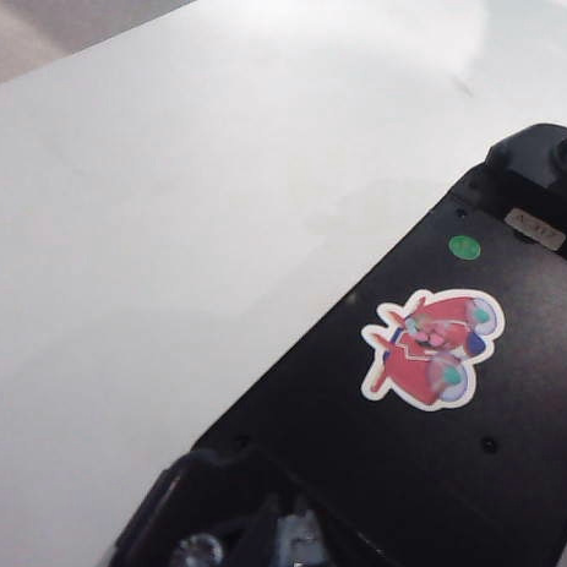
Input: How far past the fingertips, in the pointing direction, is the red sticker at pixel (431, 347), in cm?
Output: Something like 6.5 cm.
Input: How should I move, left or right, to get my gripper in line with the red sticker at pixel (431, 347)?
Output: I'd say right.
